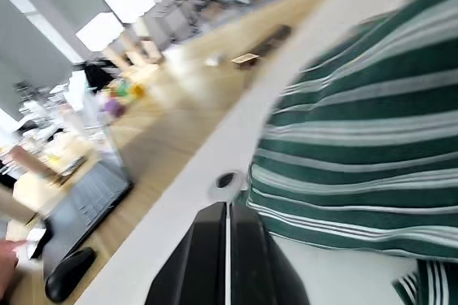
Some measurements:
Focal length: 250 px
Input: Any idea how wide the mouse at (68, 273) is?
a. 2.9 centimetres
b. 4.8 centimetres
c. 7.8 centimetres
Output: b.
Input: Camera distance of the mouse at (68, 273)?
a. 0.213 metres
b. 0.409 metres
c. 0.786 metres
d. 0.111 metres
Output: b.
